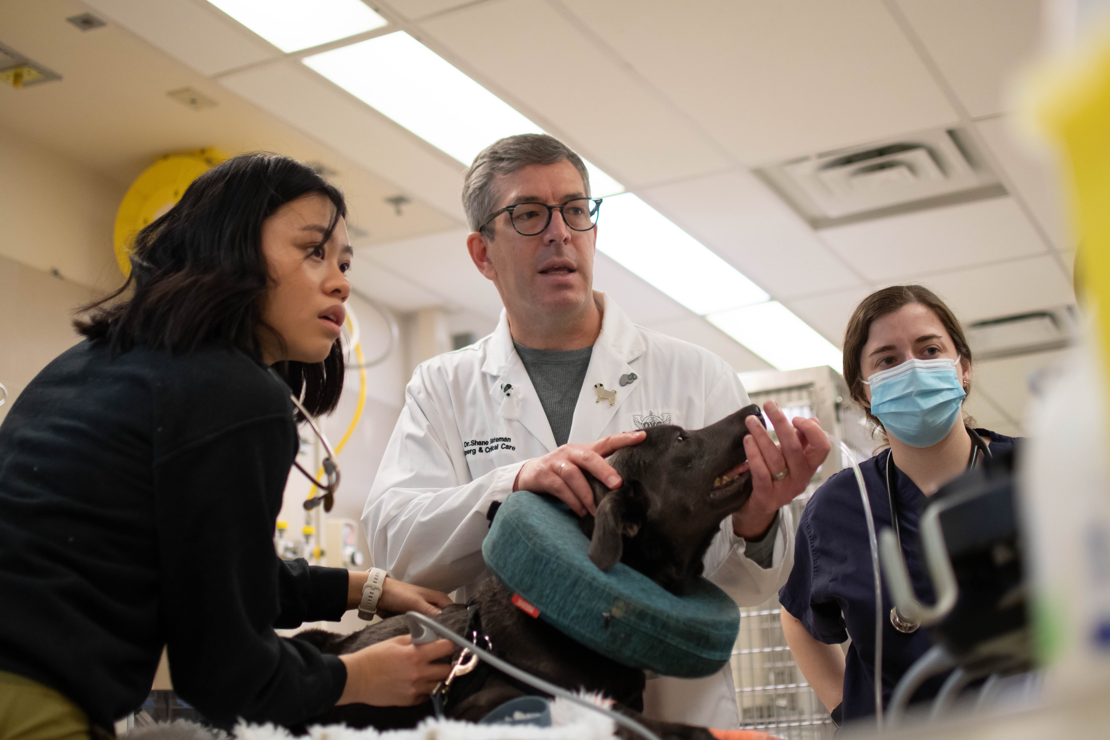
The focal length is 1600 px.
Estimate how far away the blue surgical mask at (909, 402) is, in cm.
225.5
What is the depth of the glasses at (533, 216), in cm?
214.9
